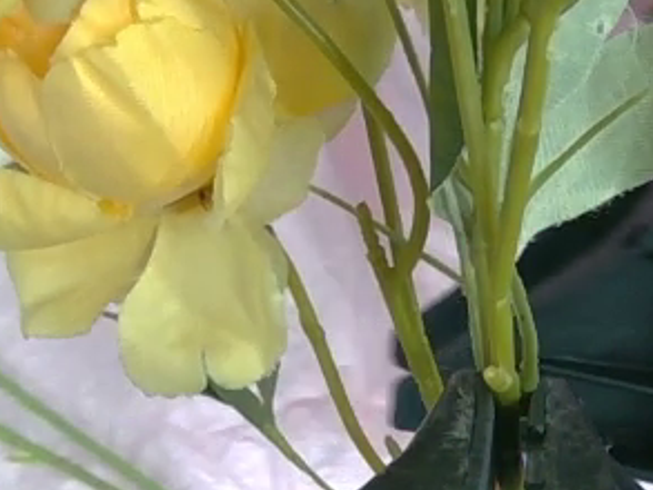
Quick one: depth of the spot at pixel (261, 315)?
It's 14.4 cm away.

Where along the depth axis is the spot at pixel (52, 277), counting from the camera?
That's 14.7 cm.

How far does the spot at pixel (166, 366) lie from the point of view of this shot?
Estimated at 14.5 cm.

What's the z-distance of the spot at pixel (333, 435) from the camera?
About 49.9 cm.

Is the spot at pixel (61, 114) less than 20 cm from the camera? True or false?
True

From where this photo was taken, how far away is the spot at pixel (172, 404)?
I'd estimate 48.9 cm.

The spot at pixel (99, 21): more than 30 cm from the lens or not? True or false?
False

